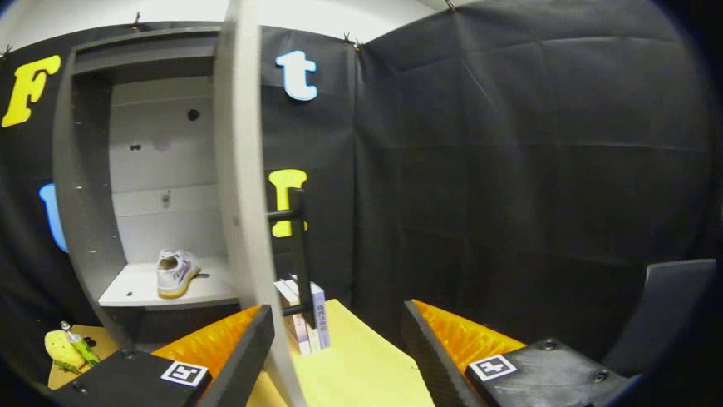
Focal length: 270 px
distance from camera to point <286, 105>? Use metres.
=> 0.927 metres
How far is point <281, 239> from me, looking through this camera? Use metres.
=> 1.010 metres
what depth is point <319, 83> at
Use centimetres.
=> 97.5 centimetres
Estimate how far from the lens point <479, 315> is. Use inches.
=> 29.3 inches
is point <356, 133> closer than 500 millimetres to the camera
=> no
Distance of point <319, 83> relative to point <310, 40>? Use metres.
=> 0.244 metres
